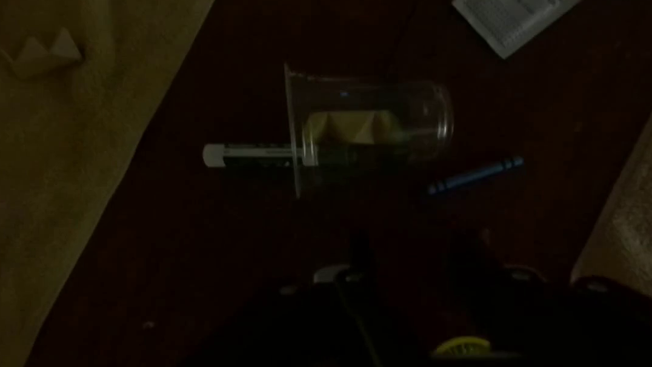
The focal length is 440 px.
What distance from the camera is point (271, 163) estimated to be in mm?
347

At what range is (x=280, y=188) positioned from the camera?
36.0 centimetres

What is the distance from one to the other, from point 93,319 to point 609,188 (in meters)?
0.416

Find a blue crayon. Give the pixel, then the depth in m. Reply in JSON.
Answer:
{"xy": [475, 176], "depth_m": 0.334}

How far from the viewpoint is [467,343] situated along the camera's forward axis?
298 mm

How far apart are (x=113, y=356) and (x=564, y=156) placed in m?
0.387

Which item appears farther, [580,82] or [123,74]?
[123,74]

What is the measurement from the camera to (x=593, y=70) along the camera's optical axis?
1.102 ft

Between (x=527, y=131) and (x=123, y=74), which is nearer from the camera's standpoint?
(x=527, y=131)

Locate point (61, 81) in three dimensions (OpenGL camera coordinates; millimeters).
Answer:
(-228, 87, -390)

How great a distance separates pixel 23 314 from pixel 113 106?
0.611 ft

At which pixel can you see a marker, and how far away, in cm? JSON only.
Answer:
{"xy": [251, 155], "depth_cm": 34.5}

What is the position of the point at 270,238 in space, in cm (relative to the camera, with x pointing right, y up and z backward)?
(-4.4, -4.4, -35.6)

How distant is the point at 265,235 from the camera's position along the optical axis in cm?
35.6

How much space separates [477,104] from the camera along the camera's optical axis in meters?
0.346

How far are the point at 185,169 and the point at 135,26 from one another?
0.136m

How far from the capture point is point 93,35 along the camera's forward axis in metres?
0.394

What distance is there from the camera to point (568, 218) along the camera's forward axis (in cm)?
32.2
